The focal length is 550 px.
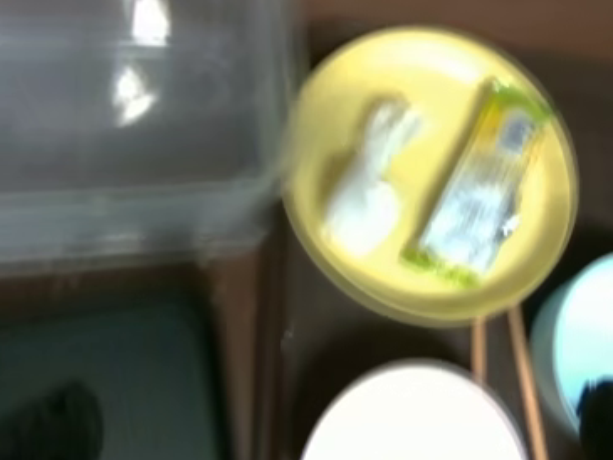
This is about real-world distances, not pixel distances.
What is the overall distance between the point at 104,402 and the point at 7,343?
58 millimetres

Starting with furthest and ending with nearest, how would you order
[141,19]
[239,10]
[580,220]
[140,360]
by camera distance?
[580,220] > [141,19] > [140,360] > [239,10]

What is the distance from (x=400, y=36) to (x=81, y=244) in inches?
8.98

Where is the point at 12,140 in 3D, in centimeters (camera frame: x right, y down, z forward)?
(-16.4, -5.0, 31.2)

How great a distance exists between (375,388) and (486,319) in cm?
9.7

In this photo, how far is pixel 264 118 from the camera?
24.4cm

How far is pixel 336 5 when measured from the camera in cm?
36.7

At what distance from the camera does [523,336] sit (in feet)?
1.106

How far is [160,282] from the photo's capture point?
0.309 m

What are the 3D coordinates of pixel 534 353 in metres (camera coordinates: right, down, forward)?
(0.139, 0.075, 0.325)

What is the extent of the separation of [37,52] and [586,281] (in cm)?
35.1

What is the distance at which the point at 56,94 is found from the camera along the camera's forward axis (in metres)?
0.320

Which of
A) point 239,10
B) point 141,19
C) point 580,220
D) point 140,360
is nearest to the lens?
point 239,10

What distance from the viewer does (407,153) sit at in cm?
34.4

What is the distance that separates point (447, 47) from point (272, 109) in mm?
168

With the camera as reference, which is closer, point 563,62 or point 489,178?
point 489,178

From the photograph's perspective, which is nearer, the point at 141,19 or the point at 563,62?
the point at 141,19

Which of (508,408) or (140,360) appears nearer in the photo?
(140,360)

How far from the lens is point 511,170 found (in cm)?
32.4

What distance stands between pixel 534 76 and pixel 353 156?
15.7cm

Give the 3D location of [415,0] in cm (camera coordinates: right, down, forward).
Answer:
(7.8, -16.3, 37.8)

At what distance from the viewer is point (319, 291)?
0.324m

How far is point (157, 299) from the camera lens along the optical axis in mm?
308
